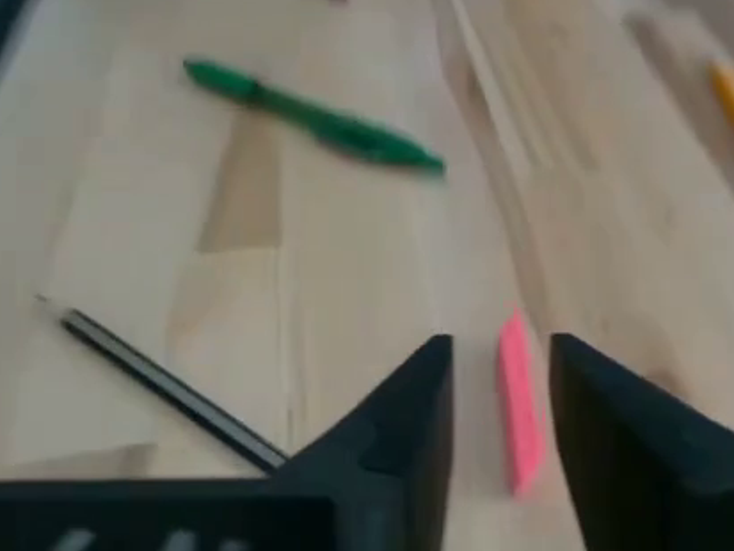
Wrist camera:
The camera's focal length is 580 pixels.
In image space, the end effector points at the dark pencil after moving down.
Getting the TCP in line with the small flat bright-pink eraser takes 0.01 m to the right and 0.05 m down.
The gap between the jaw tips and the green pen is about 0.18 m.
